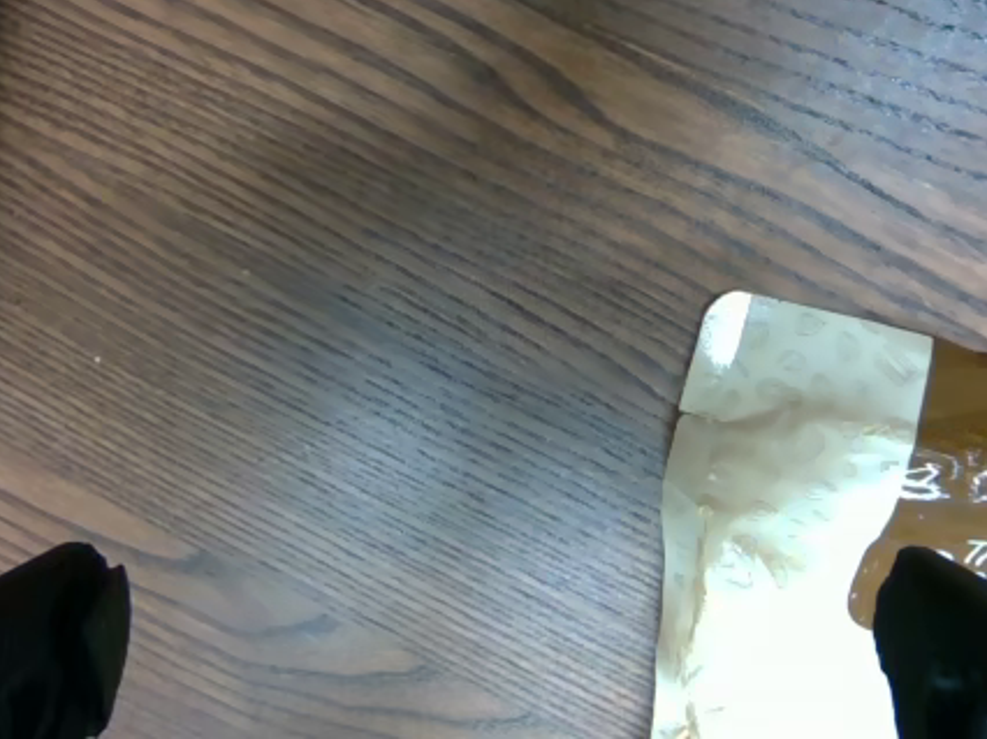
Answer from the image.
Teleop check — nudging the hand 130mm forward, would it still be short of the beige snack pouch seen at x=872, y=441?
Answer:
No
Relative to the gripper, is the beige snack pouch seen at x=872, y=441 on the left?
Answer:
No
